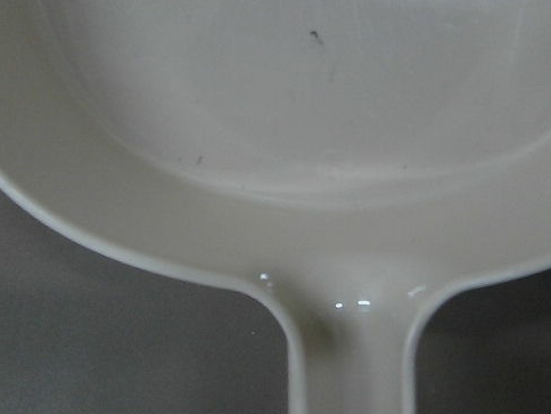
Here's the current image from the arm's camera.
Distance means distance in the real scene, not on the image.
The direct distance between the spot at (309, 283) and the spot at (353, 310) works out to 1.5 cm.
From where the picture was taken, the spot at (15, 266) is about 20.5 cm away.
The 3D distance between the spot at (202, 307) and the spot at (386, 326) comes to 8.0 cm.
